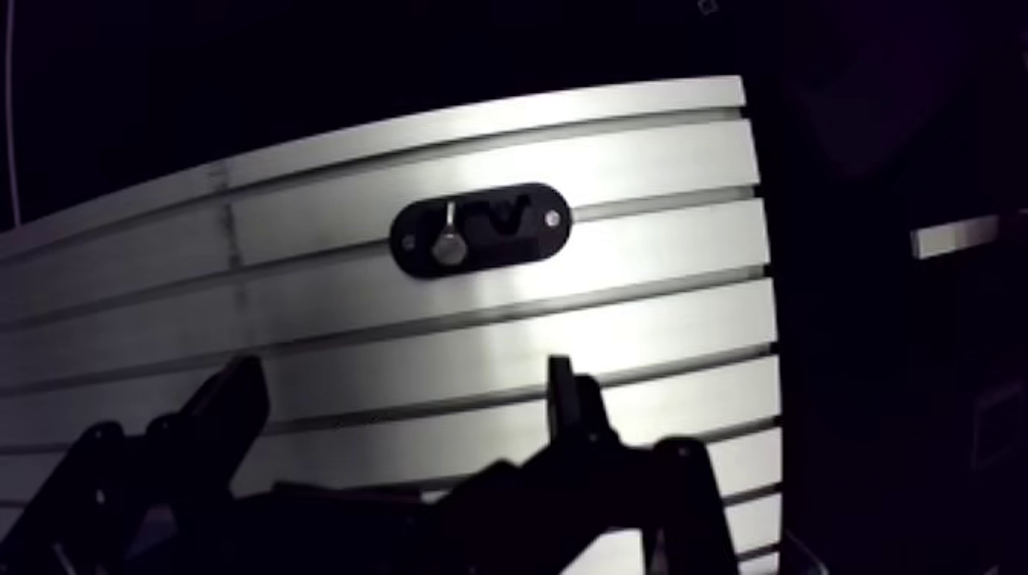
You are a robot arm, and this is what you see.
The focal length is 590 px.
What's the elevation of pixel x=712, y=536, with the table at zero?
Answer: 25.2 centimetres.
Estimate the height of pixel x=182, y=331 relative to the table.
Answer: 0.0 centimetres.
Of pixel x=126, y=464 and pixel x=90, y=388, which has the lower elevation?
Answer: Pixel x=90, y=388.
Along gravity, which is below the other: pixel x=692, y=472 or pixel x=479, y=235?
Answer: Pixel x=479, y=235.
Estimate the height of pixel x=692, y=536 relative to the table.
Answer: 25.1 centimetres.
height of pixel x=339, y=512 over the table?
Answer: 24.6 centimetres.
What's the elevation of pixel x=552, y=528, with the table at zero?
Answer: 24.1 centimetres.
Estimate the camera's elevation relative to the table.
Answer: 34.0 centimetres.
